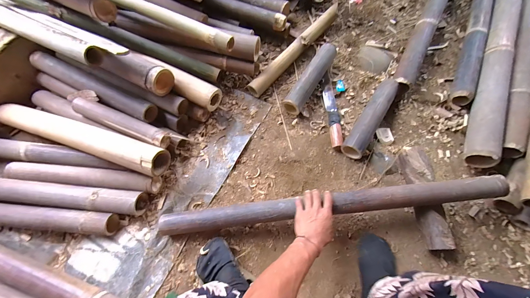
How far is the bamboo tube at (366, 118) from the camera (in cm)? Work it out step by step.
Edge pixels: (394, 79), (348, 157)
Physical span ≈ 29.2 cm
Apparent span = sqrt((394 - 348)^2 + (157 - 79)^2) = 91 px
Focal length ≈ 230 px
Distance from the camera = focal length * physical span / apparent span = 230 * 29.2 / 91 = 73.8 cm
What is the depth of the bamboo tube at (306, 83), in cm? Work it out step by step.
Edge pixels: (332, 45), (288, 112)
Physical span ≈ 28.8 cm
Apparent span = sqrt((332 - 288)^2 + (112 - 45)^2) = 80 px
Distance from the camera = focal length * physical span / apparent span = 230 * 28.8 / 80 = 82.8 cm
